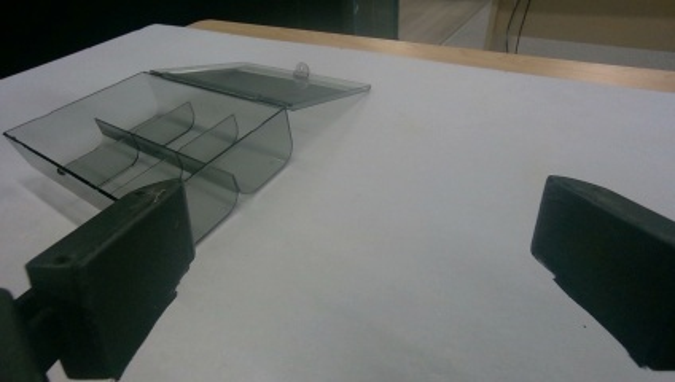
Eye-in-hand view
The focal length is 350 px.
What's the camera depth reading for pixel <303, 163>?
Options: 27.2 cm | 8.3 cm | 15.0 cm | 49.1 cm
27.2 cm
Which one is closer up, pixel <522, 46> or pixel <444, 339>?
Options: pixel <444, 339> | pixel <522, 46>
pixel <444, 339>
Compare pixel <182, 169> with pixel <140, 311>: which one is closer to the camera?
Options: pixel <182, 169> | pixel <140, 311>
pixel <140, 311>
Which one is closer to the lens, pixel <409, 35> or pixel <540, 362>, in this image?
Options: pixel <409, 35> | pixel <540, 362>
pixel <540, 362>
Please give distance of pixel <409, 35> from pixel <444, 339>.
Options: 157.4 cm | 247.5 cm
247.5 cm
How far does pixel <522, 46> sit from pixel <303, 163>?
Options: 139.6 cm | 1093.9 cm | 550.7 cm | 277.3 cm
139.6 cm
